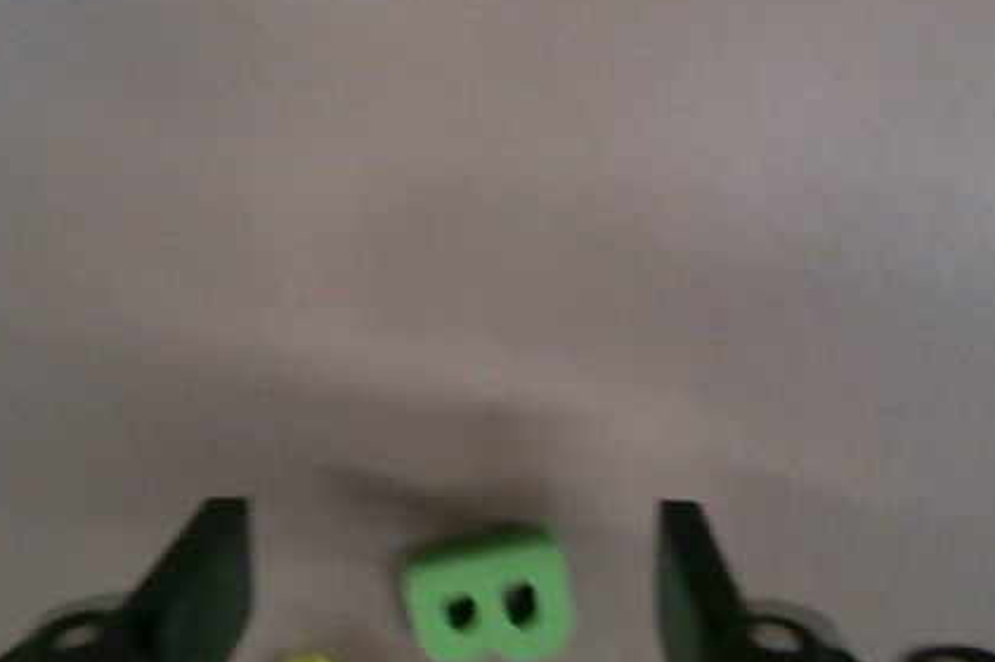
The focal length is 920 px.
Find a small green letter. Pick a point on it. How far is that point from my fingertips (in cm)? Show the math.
Where the fingertips would meet: at (451, 569), depth ≈ 16.4 cm
Small green letter: at (488, 592), depth ≈ 17.7 cm
Ahead = object depth − fingertip depth = 17.7 − 16.4 = 1.3 cm
Right of the fingertips ≈ 0.6 cm
Down from the fingertips ≈ 0.9 cm
Distance = √(ahead² + right² + down²) = √(1.3² + 0.6² + 0.9²) = 1.7 cm
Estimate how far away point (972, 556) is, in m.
0.193
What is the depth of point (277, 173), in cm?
17.0
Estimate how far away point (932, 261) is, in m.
0.183
